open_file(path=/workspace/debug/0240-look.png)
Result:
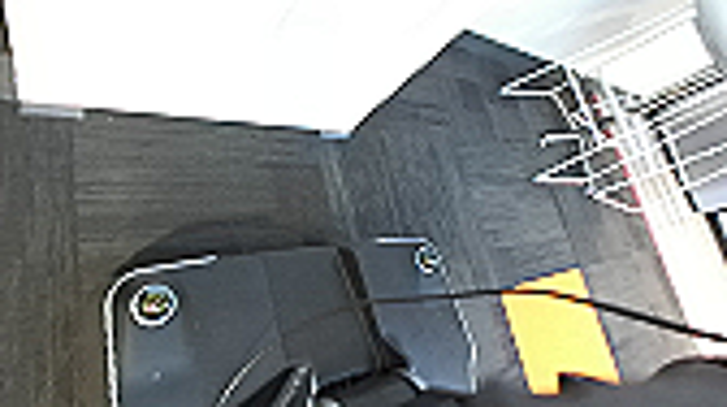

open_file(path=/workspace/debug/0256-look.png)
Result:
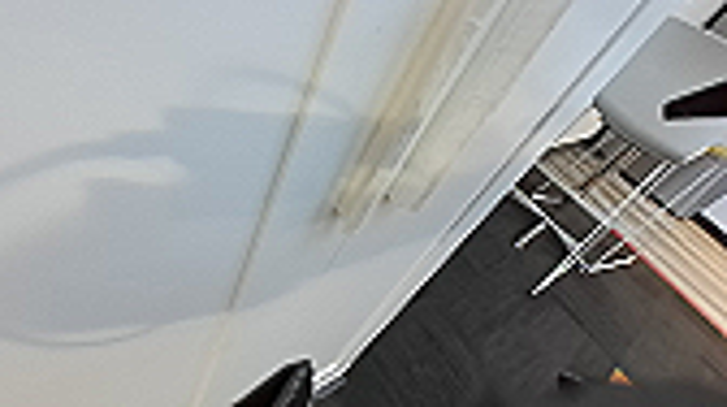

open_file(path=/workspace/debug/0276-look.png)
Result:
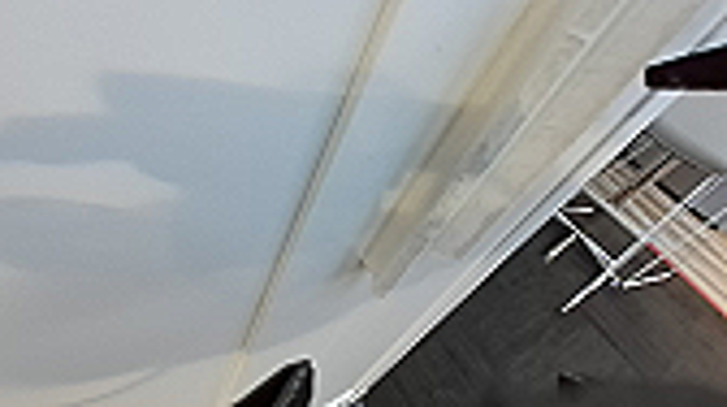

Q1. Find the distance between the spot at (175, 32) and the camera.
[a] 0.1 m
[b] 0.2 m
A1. [a]

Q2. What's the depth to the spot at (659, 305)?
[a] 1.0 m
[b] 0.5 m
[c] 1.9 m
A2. [c]

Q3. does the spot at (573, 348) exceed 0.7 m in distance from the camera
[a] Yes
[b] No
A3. [a]

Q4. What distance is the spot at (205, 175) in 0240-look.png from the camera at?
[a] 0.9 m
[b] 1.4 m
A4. [a]

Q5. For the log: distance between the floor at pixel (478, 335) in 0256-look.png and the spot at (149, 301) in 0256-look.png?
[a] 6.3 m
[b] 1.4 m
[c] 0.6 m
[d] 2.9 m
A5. [b]

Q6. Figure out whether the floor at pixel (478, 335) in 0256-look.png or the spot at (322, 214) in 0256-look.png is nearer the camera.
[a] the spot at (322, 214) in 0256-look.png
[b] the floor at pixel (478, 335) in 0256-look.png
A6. [a]

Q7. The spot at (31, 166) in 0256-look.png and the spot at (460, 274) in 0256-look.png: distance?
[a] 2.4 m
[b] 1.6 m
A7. [b]

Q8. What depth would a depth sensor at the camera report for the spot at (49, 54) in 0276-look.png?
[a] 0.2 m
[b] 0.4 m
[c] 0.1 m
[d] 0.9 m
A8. [c]

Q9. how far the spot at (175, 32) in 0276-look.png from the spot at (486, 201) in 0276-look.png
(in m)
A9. 0.2 m

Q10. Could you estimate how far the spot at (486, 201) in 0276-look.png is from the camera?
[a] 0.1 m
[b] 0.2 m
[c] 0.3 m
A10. [c]

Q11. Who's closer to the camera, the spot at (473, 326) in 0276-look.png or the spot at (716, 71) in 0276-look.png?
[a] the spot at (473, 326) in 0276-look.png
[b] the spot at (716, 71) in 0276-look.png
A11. [b]

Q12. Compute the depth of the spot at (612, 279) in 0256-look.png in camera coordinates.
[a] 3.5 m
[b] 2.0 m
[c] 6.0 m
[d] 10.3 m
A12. [b]

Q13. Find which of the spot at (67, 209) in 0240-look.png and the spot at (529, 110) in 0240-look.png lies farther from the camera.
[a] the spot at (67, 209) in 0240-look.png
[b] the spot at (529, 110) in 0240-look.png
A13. [b]

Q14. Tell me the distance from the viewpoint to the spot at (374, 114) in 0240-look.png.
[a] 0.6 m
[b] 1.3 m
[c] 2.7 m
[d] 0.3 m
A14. [b]

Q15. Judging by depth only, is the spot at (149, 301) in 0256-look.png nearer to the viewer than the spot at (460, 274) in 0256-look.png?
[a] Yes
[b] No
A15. [a]

